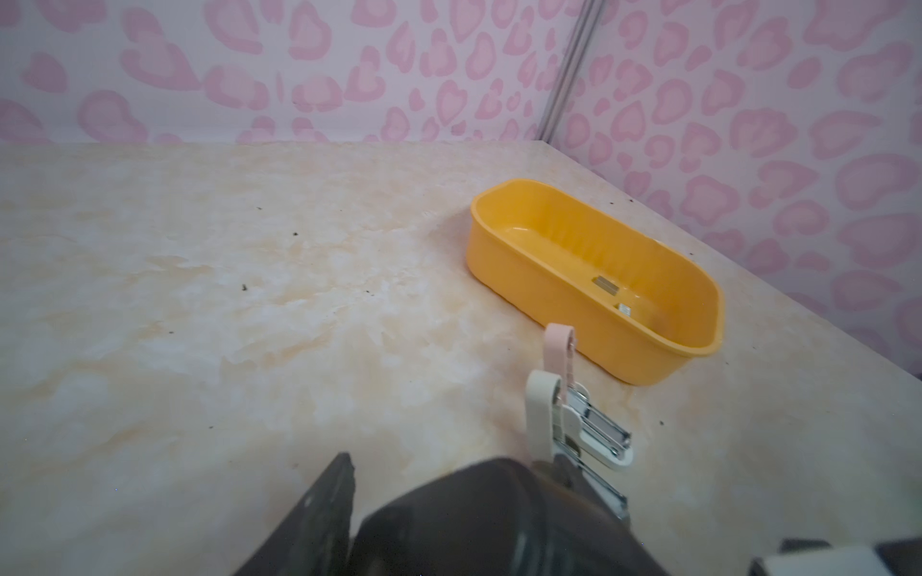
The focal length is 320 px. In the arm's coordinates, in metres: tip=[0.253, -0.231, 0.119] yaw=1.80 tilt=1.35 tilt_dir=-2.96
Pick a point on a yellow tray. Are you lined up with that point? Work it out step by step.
Yellow tray: pixel (587, 274)
Going straight down, the gripper lands at: (394, 572)
Error right in the image ≈ 0.201 m
Error up in the image ≈ 0.272 m
Image right, in the arm's axes = (cos(yaw), sin(yaw)) = (cos(1.80), sin(1.80)) = (-0.227, 0.974)
Image up, in the arm's axes = (-sin(yaw), cos(yaw)) = (-0.974, -0.227)
Move = error right × image right + error up × image up = 0.201 × (-0.227, 0.974) + 0.272 × (-0.974, -0.227) = (-0.311, 0.134) m
Target = tip + move = (0.253, -0.231) + (-0.311, 0.134) = (-0.058, -0.097) m
Distance to move = √((-0.311)² + 0.134²) = 0.339 m
Lined up (within 0.02 m)? 0.339 ≥ 0.02, so no
